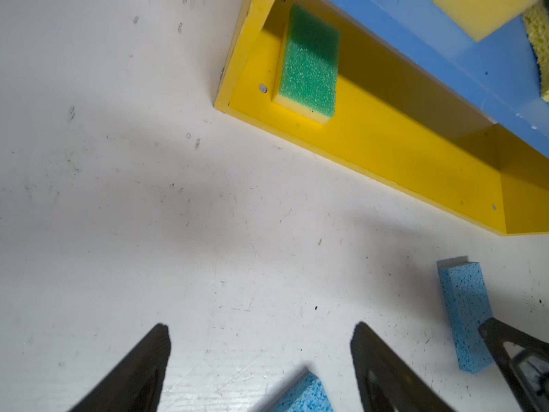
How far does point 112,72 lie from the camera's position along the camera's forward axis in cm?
19.1

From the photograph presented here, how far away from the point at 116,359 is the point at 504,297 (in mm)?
532

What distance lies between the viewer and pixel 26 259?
0.483 feet

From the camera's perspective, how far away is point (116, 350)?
0.531 feet

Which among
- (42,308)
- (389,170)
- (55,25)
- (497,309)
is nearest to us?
(42,308)

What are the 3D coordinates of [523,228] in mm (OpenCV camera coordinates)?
(392, 33, 395)

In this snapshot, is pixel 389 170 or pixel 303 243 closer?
pixel 303 243

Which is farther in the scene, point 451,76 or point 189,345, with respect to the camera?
point 189,345

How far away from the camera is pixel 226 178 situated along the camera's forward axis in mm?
222

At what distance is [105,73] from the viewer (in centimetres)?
18.8

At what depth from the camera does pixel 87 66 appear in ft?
0.598

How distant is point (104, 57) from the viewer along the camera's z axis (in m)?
0.189

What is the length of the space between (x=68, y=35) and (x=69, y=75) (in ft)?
0.114

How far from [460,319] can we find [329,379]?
205mm

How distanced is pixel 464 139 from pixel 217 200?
1.391 ft

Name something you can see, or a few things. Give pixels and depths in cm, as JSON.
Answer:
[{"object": "green sponge", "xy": [309, 64], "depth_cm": 25.1}]

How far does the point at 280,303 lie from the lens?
0.736ft

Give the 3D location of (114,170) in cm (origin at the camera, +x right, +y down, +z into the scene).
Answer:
(-13.1, -2.7, 17.9)
